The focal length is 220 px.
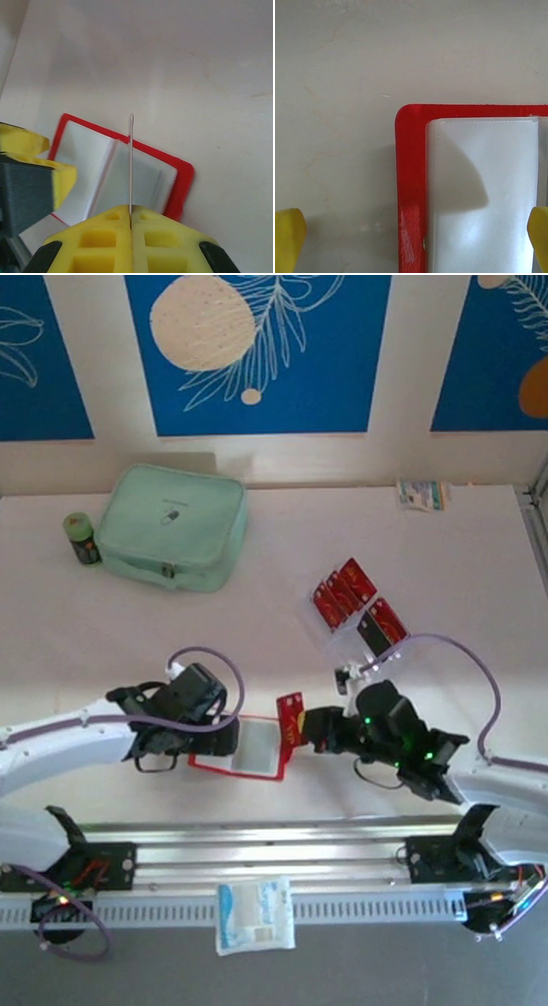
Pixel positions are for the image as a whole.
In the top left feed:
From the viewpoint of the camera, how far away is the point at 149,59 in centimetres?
21.3

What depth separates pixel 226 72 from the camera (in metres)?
0.16

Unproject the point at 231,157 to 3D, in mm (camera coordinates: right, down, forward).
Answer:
(59, 13, 142)

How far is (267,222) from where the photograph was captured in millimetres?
121

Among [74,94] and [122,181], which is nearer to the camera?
[122,181]

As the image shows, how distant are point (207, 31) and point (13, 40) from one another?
0.64 meters

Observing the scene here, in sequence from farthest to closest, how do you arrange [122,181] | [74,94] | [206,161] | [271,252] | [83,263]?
[74,94]
[122,181]
[206,161]
[271,252]
[83,263]

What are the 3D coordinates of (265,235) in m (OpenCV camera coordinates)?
(0.068, 0.053, 0.120)

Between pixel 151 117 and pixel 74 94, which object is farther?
pixel 74 94

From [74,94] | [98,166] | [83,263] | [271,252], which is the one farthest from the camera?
[74,94]

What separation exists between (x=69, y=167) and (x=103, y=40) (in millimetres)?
172

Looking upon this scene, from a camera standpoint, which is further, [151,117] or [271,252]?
[151,117]

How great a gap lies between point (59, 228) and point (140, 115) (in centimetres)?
16.4

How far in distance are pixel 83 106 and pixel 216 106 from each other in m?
0.17

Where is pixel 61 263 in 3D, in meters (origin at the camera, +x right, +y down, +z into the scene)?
(-0.019, 0.031, 0.054)

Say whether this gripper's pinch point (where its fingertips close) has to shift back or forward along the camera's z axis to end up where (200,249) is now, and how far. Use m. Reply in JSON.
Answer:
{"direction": "back", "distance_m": 0.033}

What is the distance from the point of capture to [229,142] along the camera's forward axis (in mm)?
144

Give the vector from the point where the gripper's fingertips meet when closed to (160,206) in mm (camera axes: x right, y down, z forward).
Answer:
(20, 18, 71)

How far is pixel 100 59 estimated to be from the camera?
0.898 feet

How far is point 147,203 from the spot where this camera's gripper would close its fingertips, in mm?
81

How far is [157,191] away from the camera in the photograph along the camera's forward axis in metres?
0.17

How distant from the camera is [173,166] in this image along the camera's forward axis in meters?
0.17

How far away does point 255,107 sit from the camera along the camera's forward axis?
139 mm

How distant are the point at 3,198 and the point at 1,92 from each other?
1.794 ft

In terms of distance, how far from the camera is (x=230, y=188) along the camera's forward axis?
13.8 cm

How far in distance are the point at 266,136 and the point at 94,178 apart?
14.7 centimetres

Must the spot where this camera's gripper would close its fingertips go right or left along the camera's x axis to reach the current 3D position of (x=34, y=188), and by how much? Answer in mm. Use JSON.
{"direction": "left", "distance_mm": 72}
